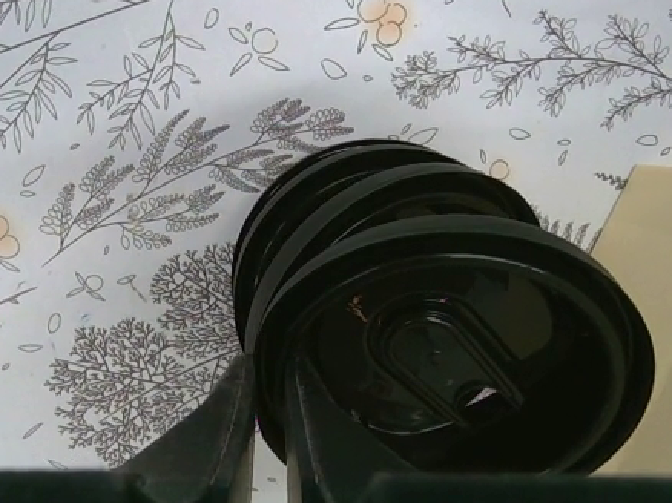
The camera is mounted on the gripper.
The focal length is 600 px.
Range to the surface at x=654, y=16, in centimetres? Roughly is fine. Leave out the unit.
23
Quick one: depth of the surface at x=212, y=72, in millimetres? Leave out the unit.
193
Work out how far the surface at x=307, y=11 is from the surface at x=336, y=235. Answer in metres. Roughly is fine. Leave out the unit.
0.09
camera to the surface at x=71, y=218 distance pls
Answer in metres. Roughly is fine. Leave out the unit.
0.19
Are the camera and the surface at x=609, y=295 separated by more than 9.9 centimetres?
Yes.
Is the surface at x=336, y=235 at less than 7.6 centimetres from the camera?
No.
